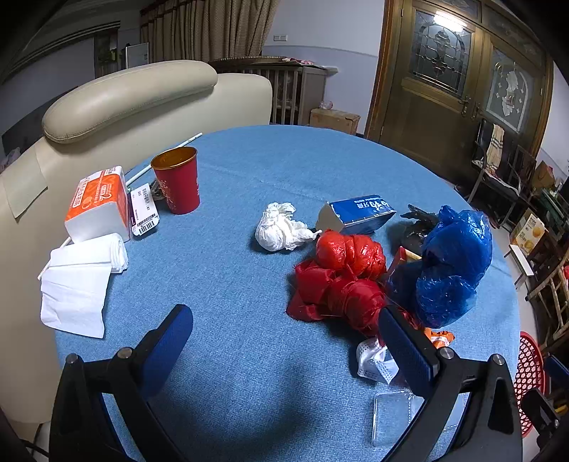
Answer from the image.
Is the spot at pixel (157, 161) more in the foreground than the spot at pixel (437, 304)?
nope
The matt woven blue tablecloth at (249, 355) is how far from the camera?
approx. 0.172m
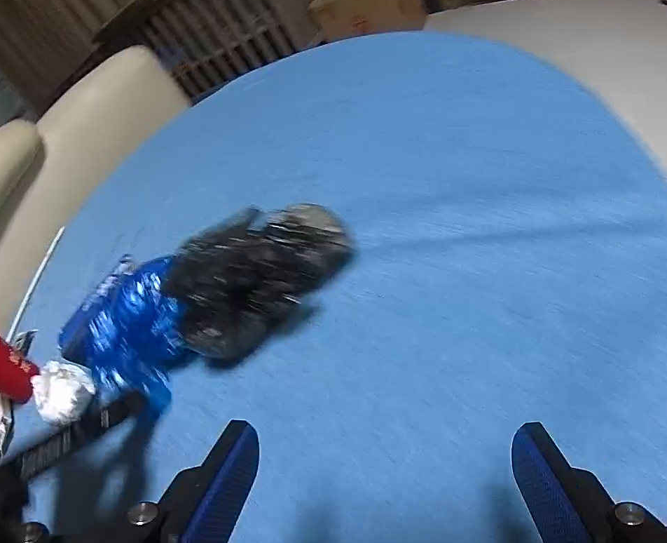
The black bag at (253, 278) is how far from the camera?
approx. 0.229m
